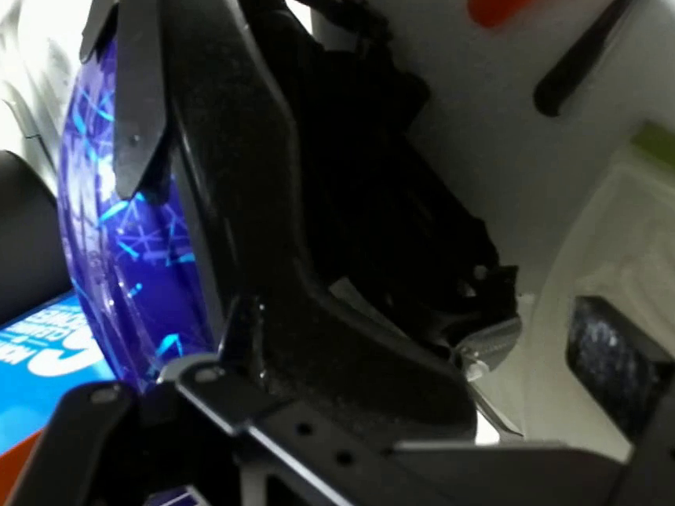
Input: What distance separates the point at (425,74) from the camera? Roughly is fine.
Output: Relative to the camera, the point at (425,74) sits at a depth of 310 mm.
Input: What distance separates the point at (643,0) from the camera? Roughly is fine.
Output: Relative to the camera, the point at (643,0) sits at a depth of 237 mm.
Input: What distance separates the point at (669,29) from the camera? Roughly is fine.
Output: Relative to the camera, the point at (669,29) sits at a depth of 236 mm.
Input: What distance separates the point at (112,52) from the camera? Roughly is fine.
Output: Relative to the camera, the point at (112,52) sits at a depth of 185 mm.
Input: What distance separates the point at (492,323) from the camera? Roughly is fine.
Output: Relative to the camera, the point at (492,323) sits at a depth of 213 mm.
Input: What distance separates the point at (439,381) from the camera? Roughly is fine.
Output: Relative to the camera, the point at (439,381) sits at a depth of 183 mm.
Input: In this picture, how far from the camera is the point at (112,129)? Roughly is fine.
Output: In camera coordinates, the point at (112,129) has a depth of 174 mm.
